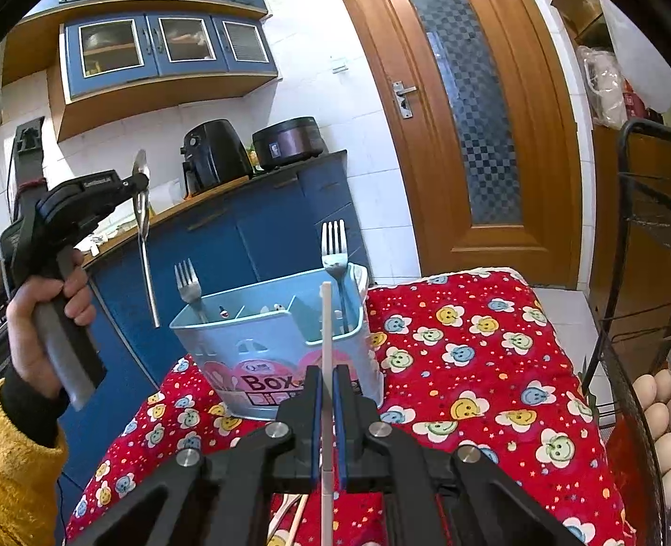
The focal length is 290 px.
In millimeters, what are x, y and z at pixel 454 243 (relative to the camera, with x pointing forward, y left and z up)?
(1322, -578, 153)

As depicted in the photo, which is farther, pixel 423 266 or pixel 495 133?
pixel 423 266

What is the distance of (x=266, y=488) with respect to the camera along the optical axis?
0.06 metres

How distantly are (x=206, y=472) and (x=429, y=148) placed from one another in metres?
1.35

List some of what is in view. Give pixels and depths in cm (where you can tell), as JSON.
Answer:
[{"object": "pale chopstick", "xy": [326, 374]}, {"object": "red cloth", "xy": [465, 350], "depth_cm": 30.3}, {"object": "light blue utensil box", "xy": [277, 346], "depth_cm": 23.4}]

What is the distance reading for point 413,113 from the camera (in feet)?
3.65

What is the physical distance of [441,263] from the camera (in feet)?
4.60

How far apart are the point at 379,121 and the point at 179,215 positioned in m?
1.00

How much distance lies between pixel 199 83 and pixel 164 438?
1.31m

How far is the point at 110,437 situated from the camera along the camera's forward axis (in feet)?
1.50

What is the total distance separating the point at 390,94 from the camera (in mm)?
1110

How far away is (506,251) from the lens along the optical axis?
1.21 meters

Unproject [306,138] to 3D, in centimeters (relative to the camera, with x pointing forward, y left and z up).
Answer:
(118.2, 12.5, 59.9)

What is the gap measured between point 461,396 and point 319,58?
152.5 centimetres

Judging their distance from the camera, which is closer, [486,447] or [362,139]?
[486,447]

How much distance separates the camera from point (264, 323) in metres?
0.23

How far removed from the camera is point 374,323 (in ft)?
1.33

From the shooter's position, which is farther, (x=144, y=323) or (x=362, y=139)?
(x=362, y=139)
